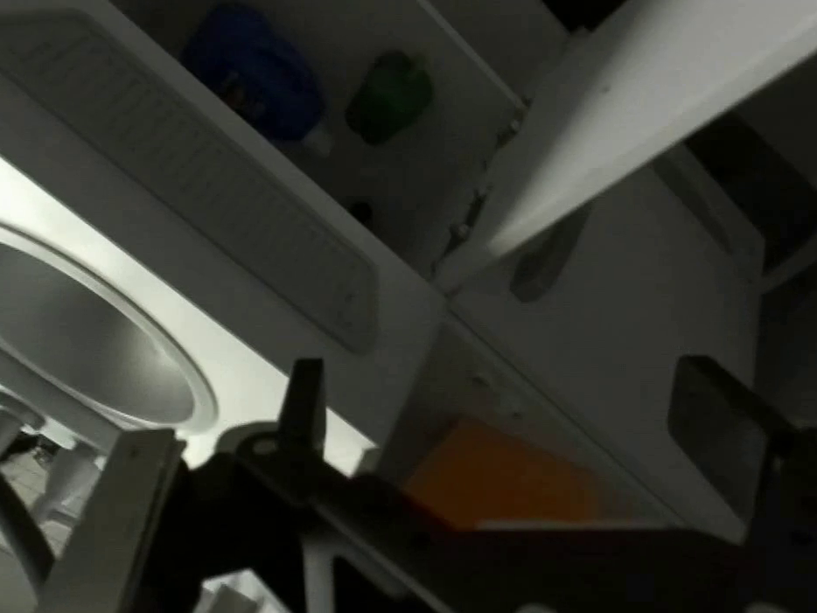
Input: Quick question, how long is the green pepper? Report lengths in cm. Use a full sentence.
Output: The true length of the green pepper, not its pixel size, is 6.6 centimetres.
Input: Do you know how wide the green pepper is? Report lengths in cm. Use a full sentence.
Output: The width across the green pepper works out to 4.6 centimetres.
Input: Tell me the distance from the viewpoint to the green pepper. Report lengths in cm. Use a full sentence.
Output: Relative to the camera, the green pepper sits at a depth of 42.5 centimetres.
Input: Of the blue bottle and the pale panel, which sits deeper in the scene? Use a full sentence.
Output: Comparing how far the blue bottle and the pale panel are from the camera, the farther is the blue bottle.
